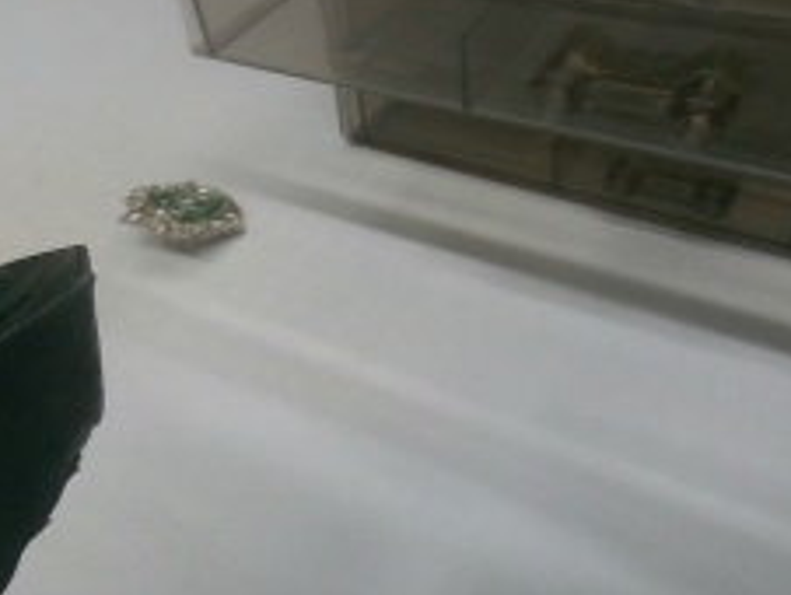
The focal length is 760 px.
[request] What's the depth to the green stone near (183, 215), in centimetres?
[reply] 24.5
